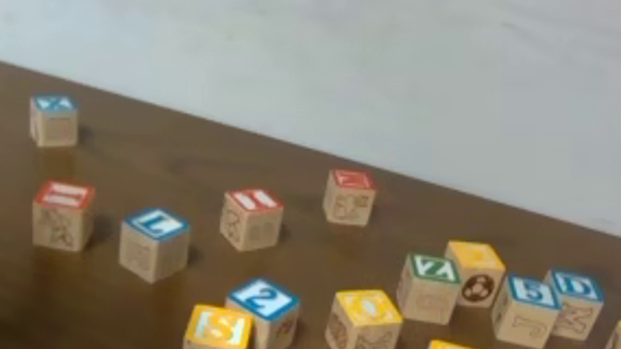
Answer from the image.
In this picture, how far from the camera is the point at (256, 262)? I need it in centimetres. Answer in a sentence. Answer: The photo places the point at (256, 262) at a depth of 45.7 centimeters.
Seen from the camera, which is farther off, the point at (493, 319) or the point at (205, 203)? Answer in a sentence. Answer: Of the point at (493, 319) and the point at (205, 203), the camera is farther from the point at (205, 203).
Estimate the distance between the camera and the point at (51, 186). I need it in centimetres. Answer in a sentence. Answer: The camera is separated from the point at (51, 186) by 42.8 centimeters.
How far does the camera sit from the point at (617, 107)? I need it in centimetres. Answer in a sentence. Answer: The distance between the lens and the point at (617, 107) is 57.3 centimeters.
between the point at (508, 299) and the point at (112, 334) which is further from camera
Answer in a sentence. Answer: Ranking the point at (508, 299) and the point at (112, 334) by depth, the farther comes out as the point at (508, 299).
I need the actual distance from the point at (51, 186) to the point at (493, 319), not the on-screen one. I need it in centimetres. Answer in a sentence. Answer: The distance of the point at (51, 186) from the point at (493, 319) is about 28.6 centimeters.
